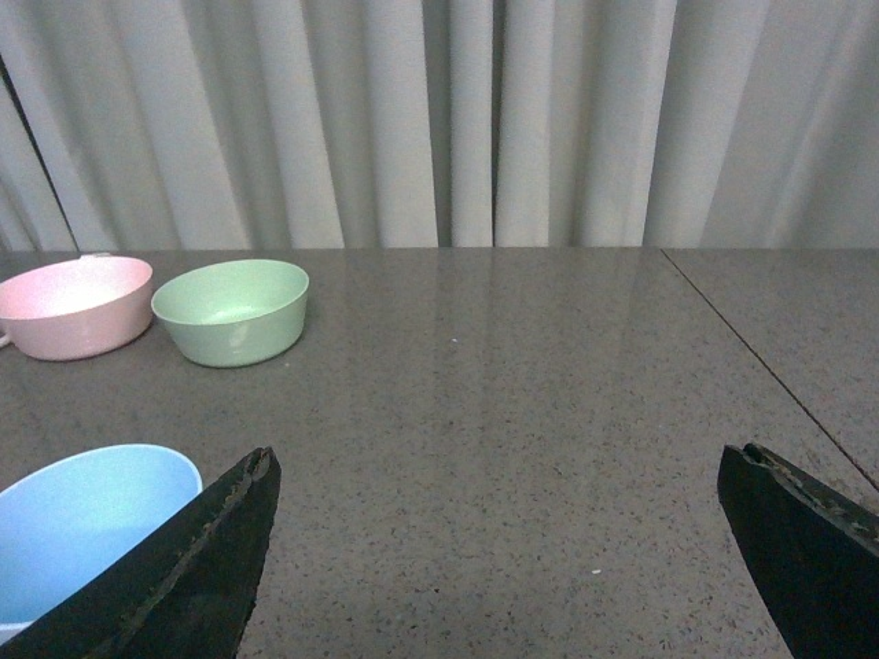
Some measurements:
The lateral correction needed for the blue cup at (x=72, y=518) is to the left.
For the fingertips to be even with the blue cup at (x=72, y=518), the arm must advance 7.7 cm.
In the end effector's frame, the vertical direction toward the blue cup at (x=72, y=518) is down.
